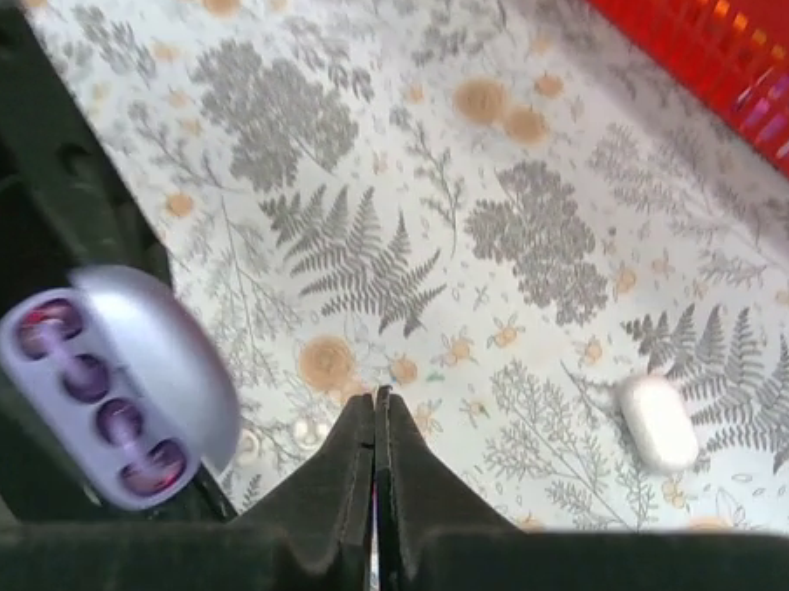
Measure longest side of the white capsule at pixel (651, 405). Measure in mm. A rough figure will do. 65 mm
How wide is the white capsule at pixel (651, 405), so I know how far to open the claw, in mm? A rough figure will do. 40 mm
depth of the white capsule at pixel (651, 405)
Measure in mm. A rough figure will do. 455 mm
